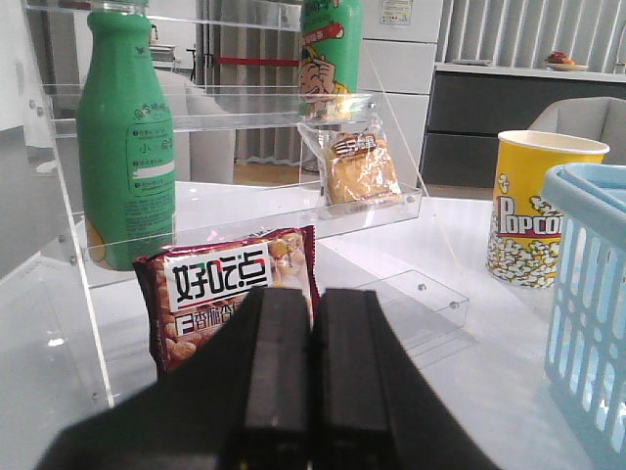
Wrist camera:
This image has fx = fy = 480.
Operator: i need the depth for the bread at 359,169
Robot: About 48.4 centimeters
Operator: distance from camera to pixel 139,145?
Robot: About 33.3 centimeters
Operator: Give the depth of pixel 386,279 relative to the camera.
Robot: About 59.5 centimeters
